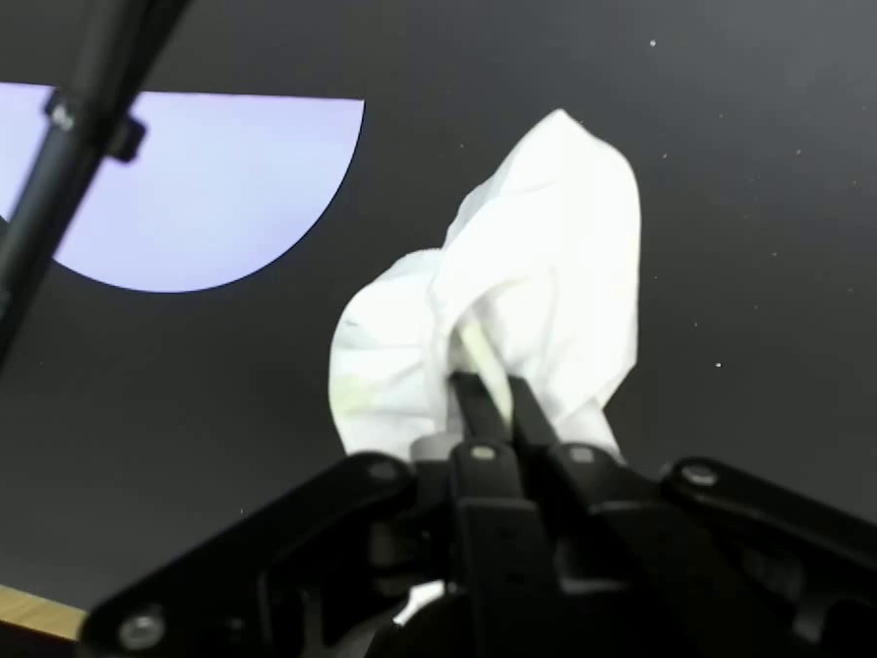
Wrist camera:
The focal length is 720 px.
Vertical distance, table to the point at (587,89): 0.00 metres
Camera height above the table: 0.43 metres
